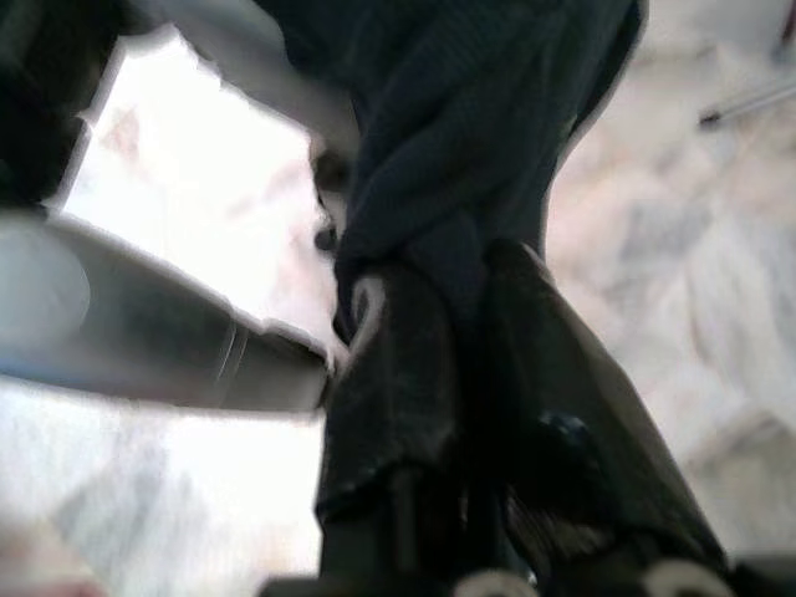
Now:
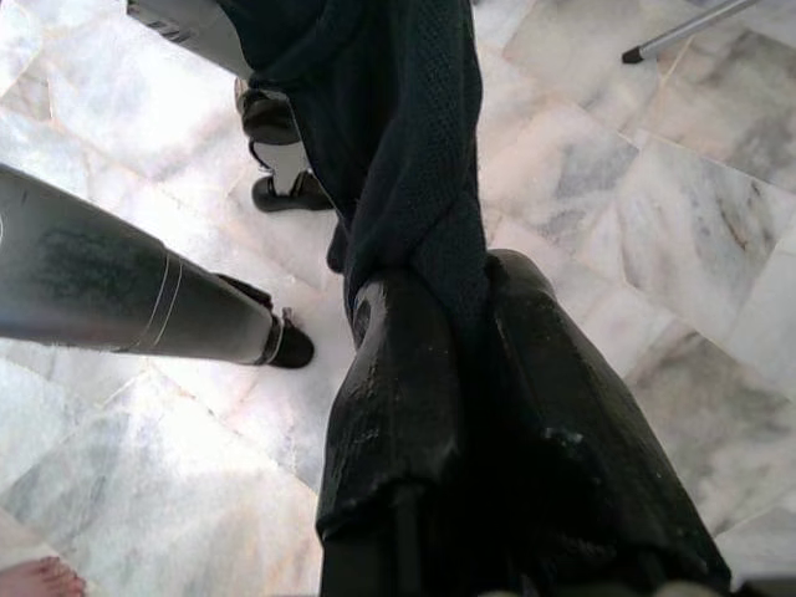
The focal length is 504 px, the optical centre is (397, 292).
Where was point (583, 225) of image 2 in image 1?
[650, 294]
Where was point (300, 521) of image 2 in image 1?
hidden
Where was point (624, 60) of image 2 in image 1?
[702, 125]
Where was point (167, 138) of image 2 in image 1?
[240, 181]
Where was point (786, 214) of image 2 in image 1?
out of view
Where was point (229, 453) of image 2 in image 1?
[268, 497]
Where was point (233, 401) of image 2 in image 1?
[277, 444]
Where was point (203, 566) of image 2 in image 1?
out of view
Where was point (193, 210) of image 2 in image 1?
[257, 251]
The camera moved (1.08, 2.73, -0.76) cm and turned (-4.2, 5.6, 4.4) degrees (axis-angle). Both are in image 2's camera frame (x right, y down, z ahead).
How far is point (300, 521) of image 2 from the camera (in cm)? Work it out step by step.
Match in image 1: hidden, so can't triangulate
Estimated depth: about 79.0 cm
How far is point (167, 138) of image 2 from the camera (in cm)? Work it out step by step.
Match in image 1: (240, 181)
Lens distortion: small
Without the rotation = (240, 181) rotated by (4.2, -5.6, -4.4) degrees = (170, 152)
Disparity in y = 152 - 138 = 14 px
Pixels from centre = 152 - 292 = -140 px
Depth = (focal length * move down - pixels from centre * move ahead) / disparity = (504 * 2.73 - (-140) * (-0.76)) / 14 = (1375.92 - 106.4) / 14 = 1269.52 / 14 = 90.7 cm
